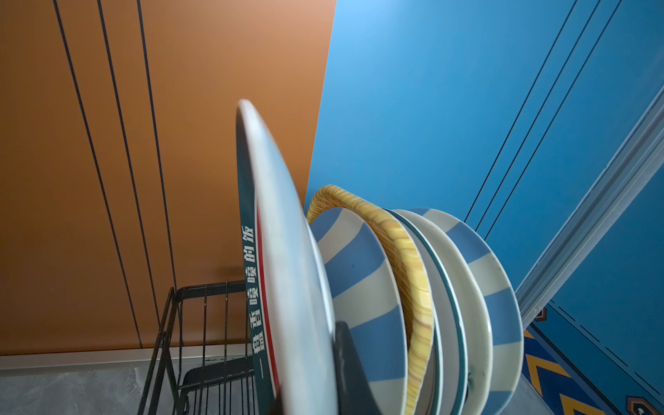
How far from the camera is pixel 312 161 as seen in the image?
1.149ft

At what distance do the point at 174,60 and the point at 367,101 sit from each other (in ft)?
0.789

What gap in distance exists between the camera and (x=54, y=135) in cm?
28.0

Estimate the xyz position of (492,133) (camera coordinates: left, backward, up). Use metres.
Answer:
(-0.278, -0.383, 0.104)

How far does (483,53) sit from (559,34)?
0.114m

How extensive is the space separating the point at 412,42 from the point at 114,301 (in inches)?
23.60

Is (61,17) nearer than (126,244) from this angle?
Yes

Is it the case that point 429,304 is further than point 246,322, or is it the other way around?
point 246,322

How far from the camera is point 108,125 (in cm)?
28.5

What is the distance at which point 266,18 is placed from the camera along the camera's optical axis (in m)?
0.265

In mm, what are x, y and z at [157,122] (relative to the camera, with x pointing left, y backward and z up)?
(209, -292, 92)

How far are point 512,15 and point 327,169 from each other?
1.024 feet

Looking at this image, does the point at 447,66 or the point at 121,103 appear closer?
the point at 121,103

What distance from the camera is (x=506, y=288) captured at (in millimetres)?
190

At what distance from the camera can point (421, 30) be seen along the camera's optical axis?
298 millimetres

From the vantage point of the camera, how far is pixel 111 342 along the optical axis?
1.436 feet

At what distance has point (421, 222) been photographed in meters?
0.212

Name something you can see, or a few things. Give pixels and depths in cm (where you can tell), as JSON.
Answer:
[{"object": "white plate", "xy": [287, 233]}, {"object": "striped plate", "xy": [358, 273]}, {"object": "lighter yellow woven plate", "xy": [405, 258], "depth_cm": 14.6}]
